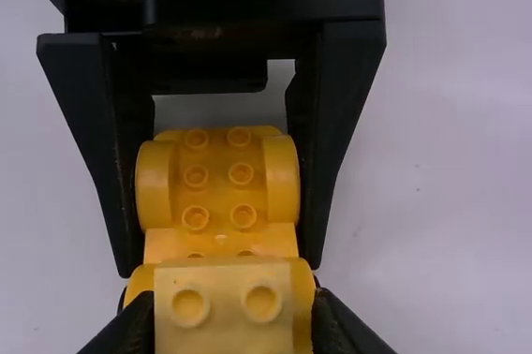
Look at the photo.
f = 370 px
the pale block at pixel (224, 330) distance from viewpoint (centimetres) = 8
